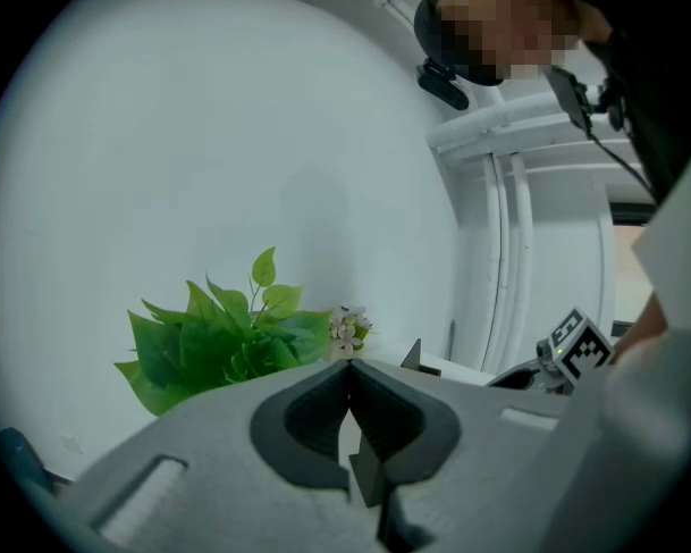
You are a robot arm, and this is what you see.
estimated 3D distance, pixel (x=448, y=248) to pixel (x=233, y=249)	119.2 centimetres
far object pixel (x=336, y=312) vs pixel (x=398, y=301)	Pixel (x=398, y=301)
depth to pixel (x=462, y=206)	116.6 centimetres
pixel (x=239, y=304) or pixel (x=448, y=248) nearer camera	Pixel (x=239, y=304)
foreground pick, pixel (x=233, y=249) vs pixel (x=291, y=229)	Pixel (x=233, y=249)
